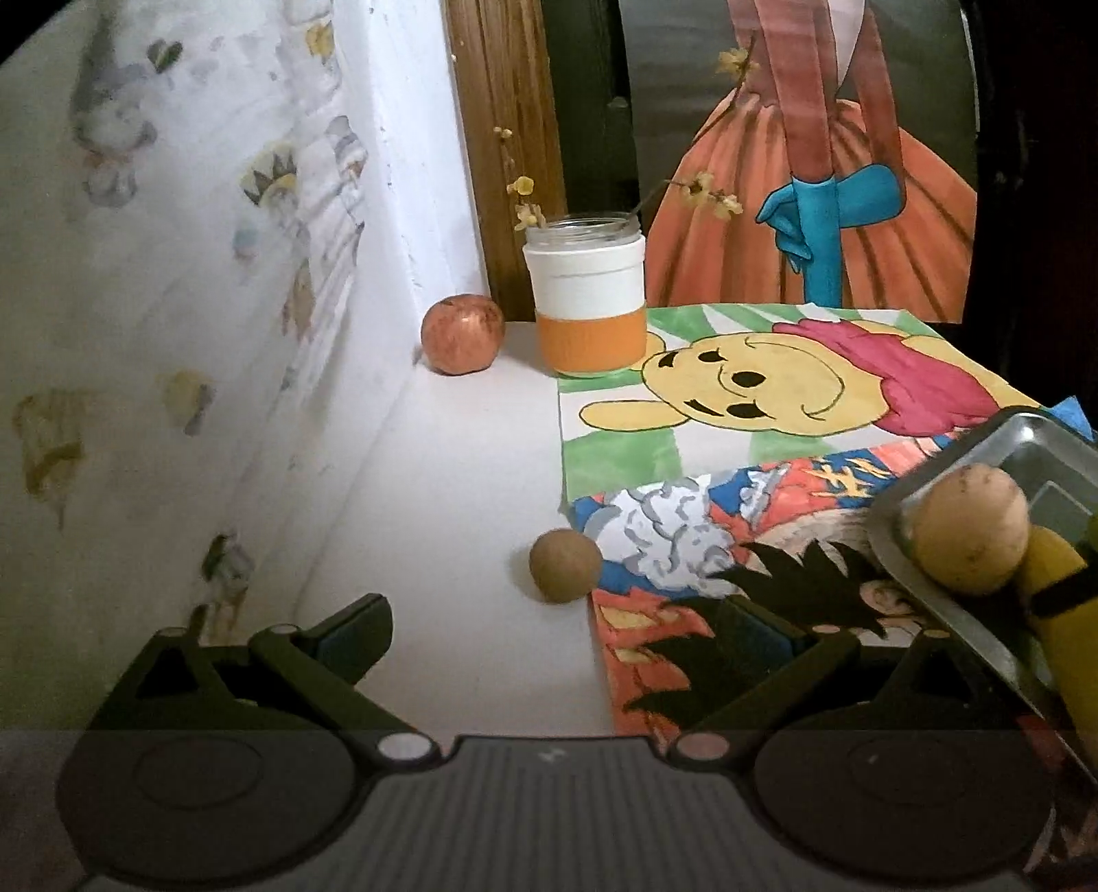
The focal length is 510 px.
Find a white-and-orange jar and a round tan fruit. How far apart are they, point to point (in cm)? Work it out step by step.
White-and-orange jar: pixel (585, 264), depth ≈ 30.4 cm
Round tan fruit: pixel (970, 527), depth ≈ 13.5 cm
Gap across the image ≈ 19.9 cm
Depth gap = 30.4 − 13.5 = 16.9 cm
Distance = √(gap across the image² + depth gap²) = √(19.9² + 16.9²) = 26.1 cm
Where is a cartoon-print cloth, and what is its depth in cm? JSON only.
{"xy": [733, 385], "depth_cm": 32.5}
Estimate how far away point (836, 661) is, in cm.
7.8
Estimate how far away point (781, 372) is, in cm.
33.1
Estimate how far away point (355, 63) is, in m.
0.266
